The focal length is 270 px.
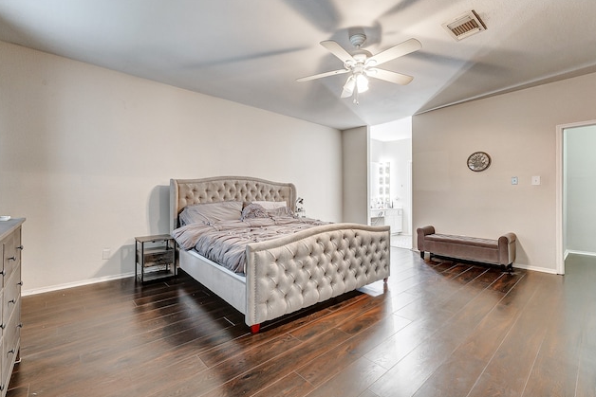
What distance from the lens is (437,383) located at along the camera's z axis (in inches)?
65.7

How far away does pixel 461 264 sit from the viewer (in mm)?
4302

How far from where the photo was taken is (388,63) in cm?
319

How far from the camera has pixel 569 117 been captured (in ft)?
12.1

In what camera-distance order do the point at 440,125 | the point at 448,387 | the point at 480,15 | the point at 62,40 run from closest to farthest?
the point at 448,387 < the point at 480,15 < the point at 62,40 < the point at 440,125

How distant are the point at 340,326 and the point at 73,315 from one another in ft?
8.09

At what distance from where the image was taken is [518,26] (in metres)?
2.46

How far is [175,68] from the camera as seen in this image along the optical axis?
3.39 metres

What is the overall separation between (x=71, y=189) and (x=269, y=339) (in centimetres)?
295

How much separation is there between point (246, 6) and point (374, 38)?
1.25 m

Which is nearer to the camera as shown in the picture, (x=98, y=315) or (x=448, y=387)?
(x=448, y=387)

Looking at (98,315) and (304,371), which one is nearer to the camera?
(304,371)

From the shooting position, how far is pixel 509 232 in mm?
4221

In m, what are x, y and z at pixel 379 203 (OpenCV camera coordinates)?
(2.37, 0.14, 7.94)

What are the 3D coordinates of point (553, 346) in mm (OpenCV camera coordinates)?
(1917, 1109, 2045)

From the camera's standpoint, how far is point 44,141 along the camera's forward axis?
308 cm

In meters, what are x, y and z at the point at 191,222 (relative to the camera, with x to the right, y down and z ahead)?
(-1.45, 0.32, 3.72)

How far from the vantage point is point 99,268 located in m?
3.45

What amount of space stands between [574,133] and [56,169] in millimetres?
7976

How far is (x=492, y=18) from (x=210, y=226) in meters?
3.62

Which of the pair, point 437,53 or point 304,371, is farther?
point 437,53

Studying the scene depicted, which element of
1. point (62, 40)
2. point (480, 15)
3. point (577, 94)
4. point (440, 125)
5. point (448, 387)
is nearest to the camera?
point (448, 387)

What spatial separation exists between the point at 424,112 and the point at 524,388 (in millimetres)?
4576
